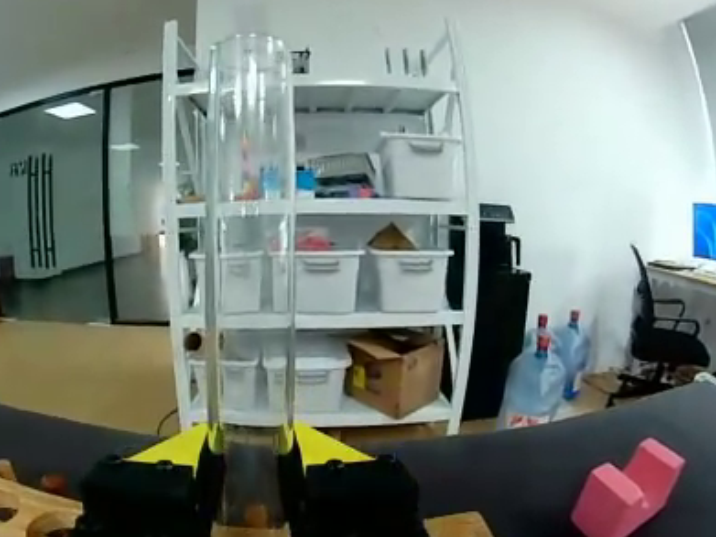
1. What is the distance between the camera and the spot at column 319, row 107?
Maybe 1.68 meters.
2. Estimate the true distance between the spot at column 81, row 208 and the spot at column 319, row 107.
Just about 2.46 meters.
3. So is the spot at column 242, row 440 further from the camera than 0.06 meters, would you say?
Yes.
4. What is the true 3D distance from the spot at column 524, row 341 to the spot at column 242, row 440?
That's roughly 1.84 meters.
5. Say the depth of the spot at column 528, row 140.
Depth: 1.89 meters.
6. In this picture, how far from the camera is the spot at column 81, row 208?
The spot at column 81, row 208 sits about 2.73 meters away.
